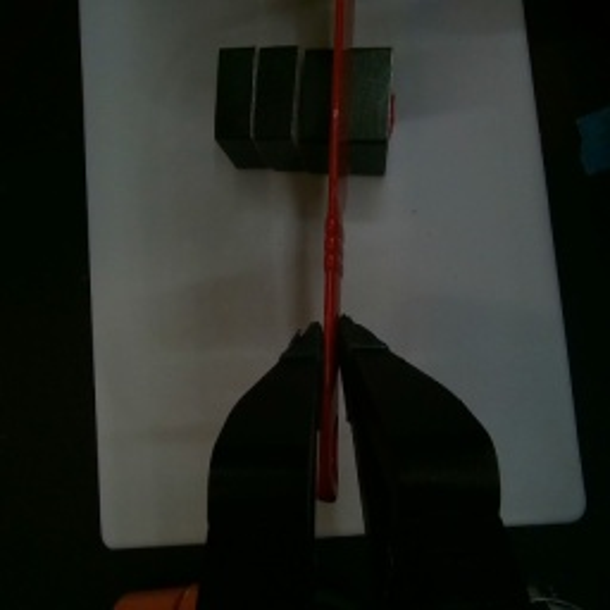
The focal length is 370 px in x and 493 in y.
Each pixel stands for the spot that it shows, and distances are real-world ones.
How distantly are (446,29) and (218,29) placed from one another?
0.13 metres

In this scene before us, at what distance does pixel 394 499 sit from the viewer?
7.4 cm

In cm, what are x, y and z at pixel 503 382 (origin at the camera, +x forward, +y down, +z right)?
(19.1, 3.0, 10.1)

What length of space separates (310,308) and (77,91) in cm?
18.6

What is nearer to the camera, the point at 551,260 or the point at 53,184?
the point at 551,260

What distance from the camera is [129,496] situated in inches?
8.93

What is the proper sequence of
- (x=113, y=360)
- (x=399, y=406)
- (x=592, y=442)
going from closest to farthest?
(x=399, y=406) → (x=592, y=442) → (x=113, y=360)

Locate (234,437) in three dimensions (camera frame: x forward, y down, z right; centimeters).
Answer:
(7.9, 2.1, -1.6)

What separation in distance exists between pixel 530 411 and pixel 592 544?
5.5cm

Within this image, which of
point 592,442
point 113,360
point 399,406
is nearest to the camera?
point 399,406

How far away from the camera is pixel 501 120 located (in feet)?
0.64

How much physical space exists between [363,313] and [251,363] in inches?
2.67

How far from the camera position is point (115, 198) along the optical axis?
0.23 metres

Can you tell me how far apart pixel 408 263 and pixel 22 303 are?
0.24 m

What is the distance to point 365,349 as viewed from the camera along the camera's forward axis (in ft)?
0.37

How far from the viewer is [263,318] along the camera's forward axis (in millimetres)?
215

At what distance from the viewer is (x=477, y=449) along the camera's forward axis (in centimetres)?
7.2

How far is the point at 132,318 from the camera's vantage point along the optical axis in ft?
0.75

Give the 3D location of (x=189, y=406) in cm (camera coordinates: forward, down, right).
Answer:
(22.2, 4.5, -7.1)

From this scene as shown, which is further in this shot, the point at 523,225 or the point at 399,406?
the point at 523,225

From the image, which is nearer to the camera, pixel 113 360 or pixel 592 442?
pixel 592 442

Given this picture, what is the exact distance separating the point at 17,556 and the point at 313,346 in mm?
250

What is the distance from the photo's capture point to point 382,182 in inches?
8.02
